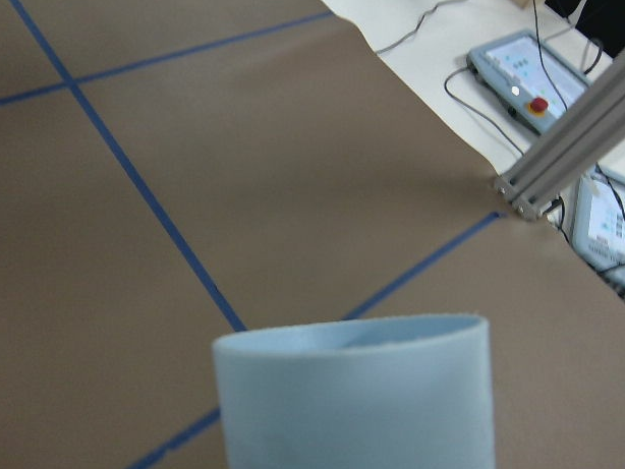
The spot at pixel 240,101 — depth?
A: 5.5 in B: 22.8 in C: 11.2 in D: 2.7 in
Answer:
B
For this image, is the spot at pixel 285,288 less than 40 in away from the camera?
A: Yes B: No
Answer:
A
So which is further, the spot at pixel 161,296 or the spot at pixel 532,184?
A: the spot at pixel 532,184 B: the spot at pixel 161,296
Answer:
A
Which is farther out, the spot at pixel 429,265 or the spot at pixel 324,7?
A: the spot at pixel 324,7 B: the spot at pixel 429,265
Answer:
A
What distance separates the spot at pixel 157,250 from the camera?
A: 17.9 in B: 34.9 in
Answer:
A
Distance from the spot at pixel 285,288 to the spot at pixel 324,7?
A: 9.1 in B: 18.9 in C: 4.3 in D: 39.3 in
Answer:
B
